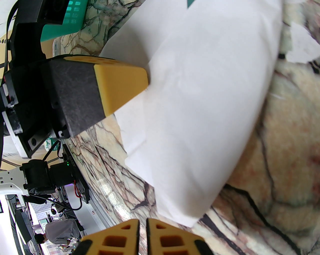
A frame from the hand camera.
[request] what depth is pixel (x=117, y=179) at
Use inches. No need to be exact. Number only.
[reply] 8
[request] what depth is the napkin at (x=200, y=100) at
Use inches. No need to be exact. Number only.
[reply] 3
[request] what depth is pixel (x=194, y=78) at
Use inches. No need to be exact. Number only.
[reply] 3
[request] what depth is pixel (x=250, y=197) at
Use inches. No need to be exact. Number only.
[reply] 3
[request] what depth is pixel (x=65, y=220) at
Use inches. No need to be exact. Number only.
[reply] 86
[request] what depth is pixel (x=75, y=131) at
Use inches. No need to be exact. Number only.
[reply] 4
